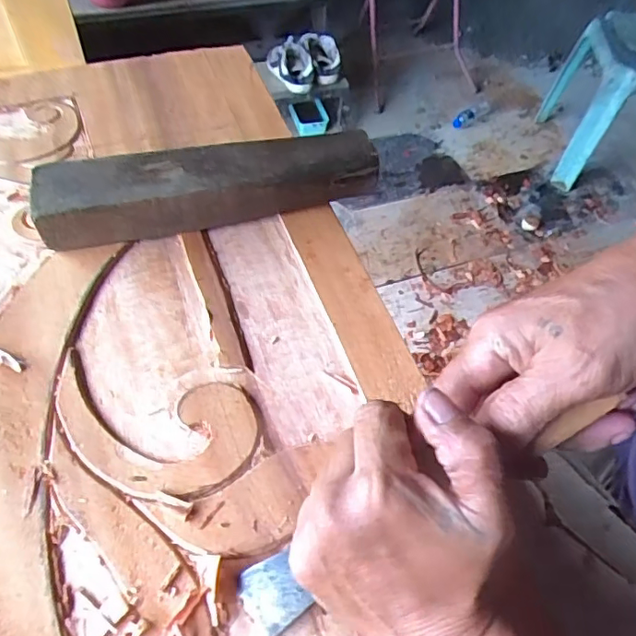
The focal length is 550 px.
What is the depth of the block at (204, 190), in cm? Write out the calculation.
Endpoints: (31, 210), (380, 167)
True size ≈ 28.3 cm
Size in pixels = √((380 - 31)² + (210 - 167)²) = 352 px
Distance = focal length × true size / size in pixels = 550 × 28.3 / 352 = 44.2 cm
